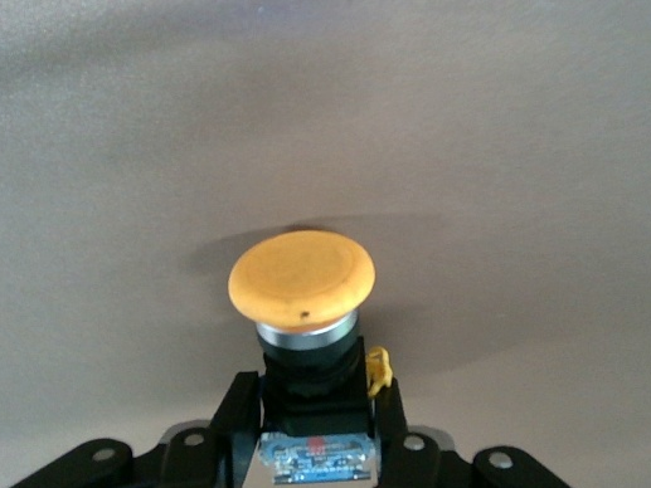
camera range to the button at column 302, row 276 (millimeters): 124
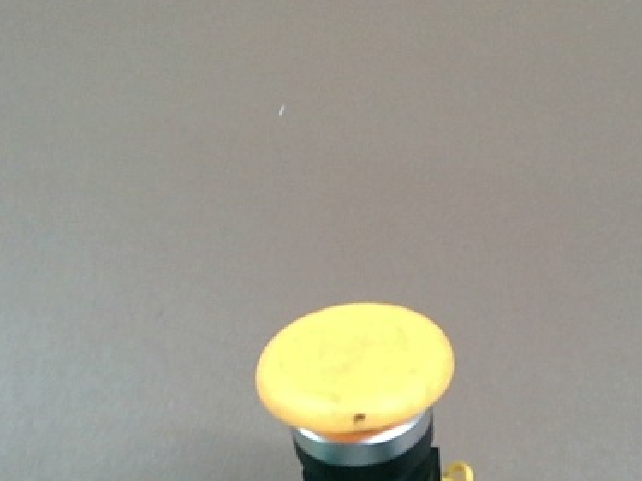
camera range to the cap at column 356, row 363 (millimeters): 120
